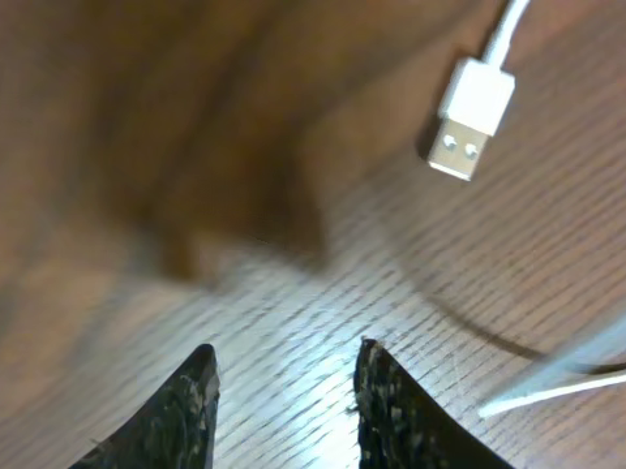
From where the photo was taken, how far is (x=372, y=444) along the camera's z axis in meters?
0.087

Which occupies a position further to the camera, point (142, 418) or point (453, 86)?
point (453, 86)

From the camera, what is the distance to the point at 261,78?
0.334 feet

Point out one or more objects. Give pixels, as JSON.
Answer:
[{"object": "white cable", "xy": [468, 120]}]

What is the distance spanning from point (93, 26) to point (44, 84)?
1.8 centimetres

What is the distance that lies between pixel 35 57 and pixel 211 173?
0.161 feet

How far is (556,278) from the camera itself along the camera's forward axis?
12.7cm

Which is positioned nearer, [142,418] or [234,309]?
[142,418]

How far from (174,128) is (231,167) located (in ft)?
0.055

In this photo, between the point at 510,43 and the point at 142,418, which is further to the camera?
the point at 510,43

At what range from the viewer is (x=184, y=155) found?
10.4 cm

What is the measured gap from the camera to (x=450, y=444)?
0.190 ft

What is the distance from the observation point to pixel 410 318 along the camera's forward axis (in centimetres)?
12.4

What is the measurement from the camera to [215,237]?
110 millimetres

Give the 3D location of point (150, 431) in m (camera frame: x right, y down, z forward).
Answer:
(-0.023, 0.028, 0.059)

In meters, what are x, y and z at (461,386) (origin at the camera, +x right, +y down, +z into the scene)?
(0.044, 0.046, 0.132)

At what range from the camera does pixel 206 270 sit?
0.368ft

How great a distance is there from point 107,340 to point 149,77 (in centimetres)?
7.1
